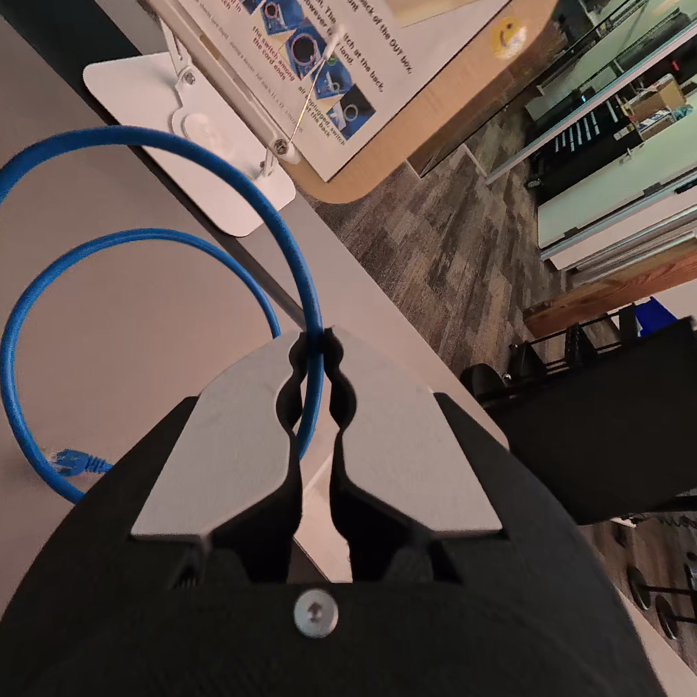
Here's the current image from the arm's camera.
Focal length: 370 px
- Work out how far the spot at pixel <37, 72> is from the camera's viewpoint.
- About 334 millimeters.
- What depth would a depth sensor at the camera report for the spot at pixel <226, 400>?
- Its depth is about 92 millimeters.
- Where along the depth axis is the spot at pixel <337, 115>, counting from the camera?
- Roughly 311 millimeters from the viewpoint.
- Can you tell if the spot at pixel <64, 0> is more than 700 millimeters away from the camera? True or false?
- false
